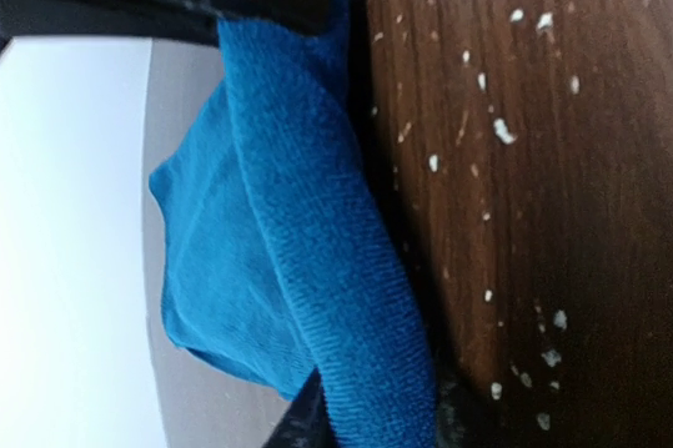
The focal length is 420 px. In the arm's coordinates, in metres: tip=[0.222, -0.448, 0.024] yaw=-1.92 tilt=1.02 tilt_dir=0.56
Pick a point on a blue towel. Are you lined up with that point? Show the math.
Blue towel: at (286, 283)
Going straight down, the gripper lands at: (419, 372)
Error right in the picture ≈ -0.003 m
Error up in the picture ≈ 0.026 m
Picture right, in the arm's axes = (cos(yaw), sin(yaw)) = (cos(-1.92), sin(-1.92)) = (-0.342, -0.940)
Picture up, in the arm's axes = (-sin(yaw), cos(yaw)) = (0.940, -0.342)
Move = error right × picture right + error up × picture up = -0.003 × (-0.342, -0.940) + 0.026 × (0.940, -0.342) = (0.025, -0.006) m
Goal = tip + move = (0.222, -0.448) + (0.025, -0.006) = (0.247, -0.454) m
Distance to move = √(0.025² + (-0.006)²) = 0.026 m
Lined up (within 0.02 m)? 0.026 ≥ 0.02, so no
